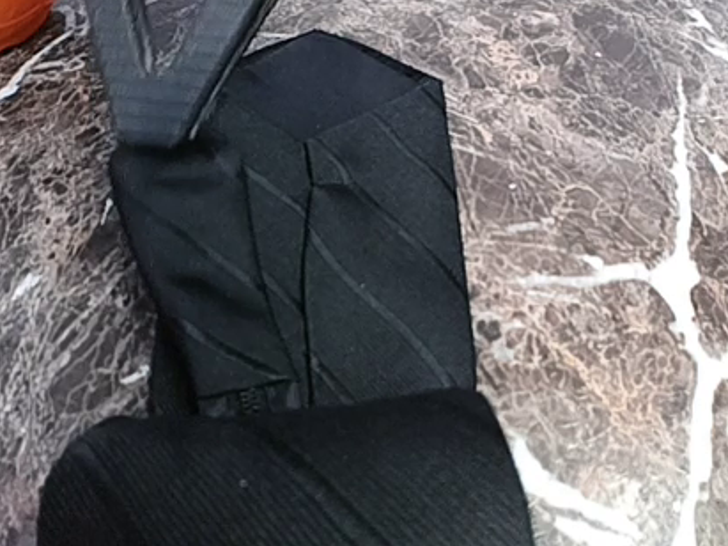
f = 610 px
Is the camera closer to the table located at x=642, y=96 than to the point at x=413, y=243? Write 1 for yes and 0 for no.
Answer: 0
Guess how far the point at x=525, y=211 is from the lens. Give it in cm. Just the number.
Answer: 15.5
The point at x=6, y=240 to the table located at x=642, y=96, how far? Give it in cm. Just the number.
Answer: 20.4
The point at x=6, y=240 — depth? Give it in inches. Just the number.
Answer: 5.6
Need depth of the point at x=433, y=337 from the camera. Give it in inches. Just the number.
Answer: 5.0
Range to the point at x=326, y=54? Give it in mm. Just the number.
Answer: 185
